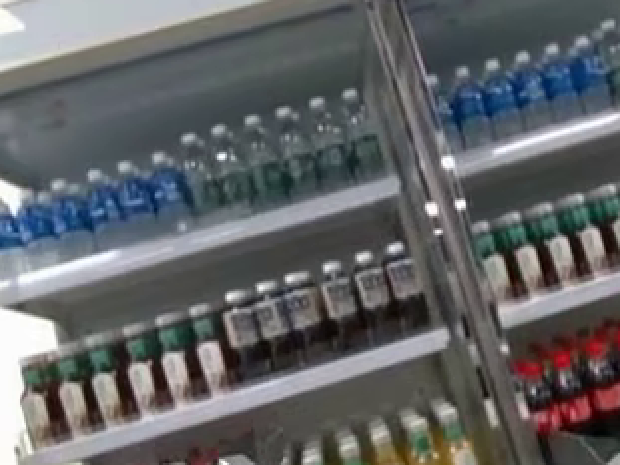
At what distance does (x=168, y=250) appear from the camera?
1390 mm

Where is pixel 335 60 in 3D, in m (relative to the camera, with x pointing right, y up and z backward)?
(0.065, 0.396, -1.564)

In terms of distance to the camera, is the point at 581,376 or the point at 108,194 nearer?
the point at 581,376

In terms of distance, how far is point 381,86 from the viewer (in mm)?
1332

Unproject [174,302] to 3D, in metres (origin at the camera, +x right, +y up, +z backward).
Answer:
(-0.339, -0.179, -1.703)

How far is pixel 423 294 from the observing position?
4.441 ft

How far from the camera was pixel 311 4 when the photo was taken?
1.35 metres

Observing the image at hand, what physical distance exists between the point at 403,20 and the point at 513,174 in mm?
527

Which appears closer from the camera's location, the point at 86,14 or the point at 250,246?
the point at 86,14

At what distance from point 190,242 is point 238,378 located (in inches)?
11.61

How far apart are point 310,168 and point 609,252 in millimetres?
672

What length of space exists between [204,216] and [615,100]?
3.144ft

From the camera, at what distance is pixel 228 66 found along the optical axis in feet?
4.88

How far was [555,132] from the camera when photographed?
4.649ft

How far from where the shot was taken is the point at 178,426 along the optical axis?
131.3cm

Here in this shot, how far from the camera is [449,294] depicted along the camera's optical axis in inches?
49.17

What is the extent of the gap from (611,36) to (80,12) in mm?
1123

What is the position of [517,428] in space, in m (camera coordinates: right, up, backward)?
(0.381, -0.358, -1.153)

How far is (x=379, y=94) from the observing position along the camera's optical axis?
4.467 feet

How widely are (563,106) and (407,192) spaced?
436mm

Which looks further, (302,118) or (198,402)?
(302,118)
